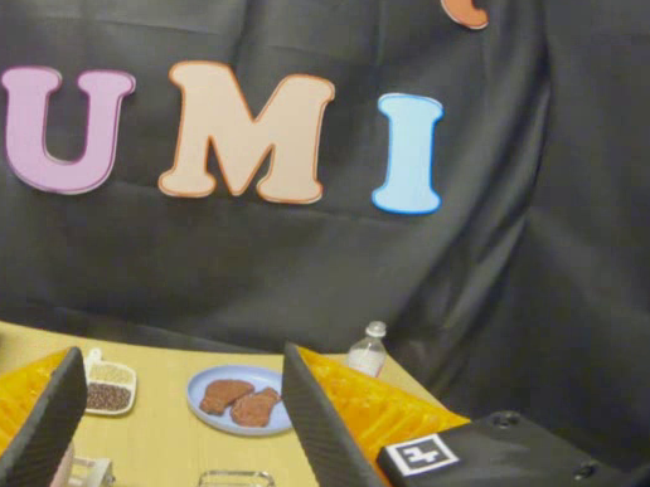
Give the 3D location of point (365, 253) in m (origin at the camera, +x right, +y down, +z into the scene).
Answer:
(0.092, 0.027, 0.916)

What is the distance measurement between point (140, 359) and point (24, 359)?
21.5 cm

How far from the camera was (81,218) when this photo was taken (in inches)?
28.74

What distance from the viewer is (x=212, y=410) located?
1.892 ft

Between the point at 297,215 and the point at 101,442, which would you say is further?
the point at 297,215

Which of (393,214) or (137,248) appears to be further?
(393,214)

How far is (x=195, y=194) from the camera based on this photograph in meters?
0.786

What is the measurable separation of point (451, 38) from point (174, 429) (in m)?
1.106

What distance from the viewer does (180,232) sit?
79.7cm

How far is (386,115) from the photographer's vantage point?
34.32 inches

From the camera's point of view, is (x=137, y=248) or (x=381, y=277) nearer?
(x=137, y=248)

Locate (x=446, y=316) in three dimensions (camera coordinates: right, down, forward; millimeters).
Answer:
(318, 214, 1011)

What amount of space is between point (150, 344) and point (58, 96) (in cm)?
66.0

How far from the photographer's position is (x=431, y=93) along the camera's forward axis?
35.24 inches

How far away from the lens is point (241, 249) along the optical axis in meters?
0.841

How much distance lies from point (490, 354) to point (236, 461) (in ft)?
2.617

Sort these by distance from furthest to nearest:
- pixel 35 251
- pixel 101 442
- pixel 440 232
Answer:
pixel 440 232 → pixel 35 251 → pixel 101 442

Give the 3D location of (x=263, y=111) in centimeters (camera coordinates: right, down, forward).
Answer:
(-11.4, -30.4, 78.6)

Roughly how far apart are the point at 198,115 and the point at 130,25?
0.273 m

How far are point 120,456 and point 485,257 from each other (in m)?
0.918

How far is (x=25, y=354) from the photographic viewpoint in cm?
56.7

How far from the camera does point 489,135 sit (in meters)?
0.941

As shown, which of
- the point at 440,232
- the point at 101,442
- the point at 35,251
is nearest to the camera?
the point at 101,442
